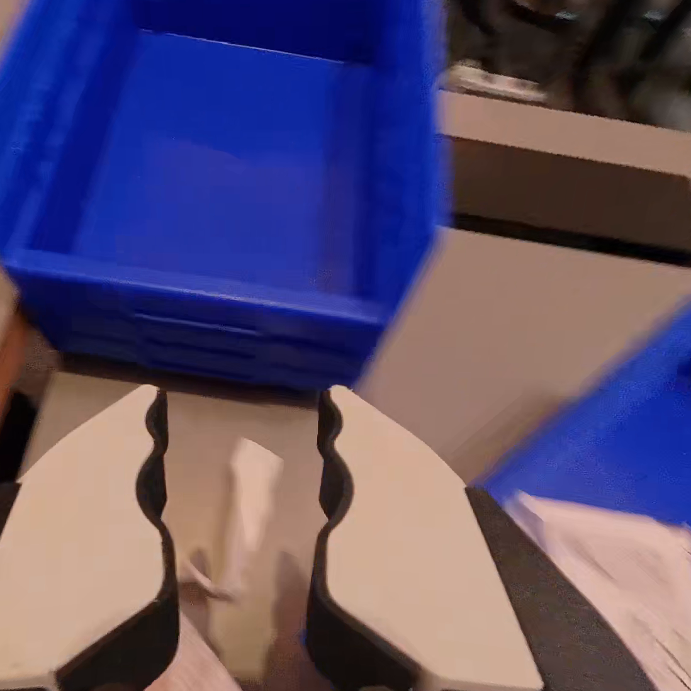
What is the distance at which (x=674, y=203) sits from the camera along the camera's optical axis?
1.847 feet

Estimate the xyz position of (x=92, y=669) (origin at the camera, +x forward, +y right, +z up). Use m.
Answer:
(0.053, -0.032, -0.041)

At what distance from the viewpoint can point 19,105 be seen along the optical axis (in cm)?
25.4

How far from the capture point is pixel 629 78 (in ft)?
7.017

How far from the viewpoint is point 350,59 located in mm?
459

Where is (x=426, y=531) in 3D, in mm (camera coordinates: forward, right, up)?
(84, 12, -31)

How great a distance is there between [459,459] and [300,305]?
0.562 feet

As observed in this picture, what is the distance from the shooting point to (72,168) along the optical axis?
304 millimetres

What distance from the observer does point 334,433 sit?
0.361ft

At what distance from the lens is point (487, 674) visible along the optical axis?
6.2cm

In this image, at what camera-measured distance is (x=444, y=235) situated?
1.579 feet

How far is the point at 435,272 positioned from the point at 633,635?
0.964 ft

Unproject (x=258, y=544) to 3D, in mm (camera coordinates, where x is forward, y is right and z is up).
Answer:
(295, -55, -125)

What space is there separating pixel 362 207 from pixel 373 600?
332mm

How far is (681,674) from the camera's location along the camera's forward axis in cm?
23.1
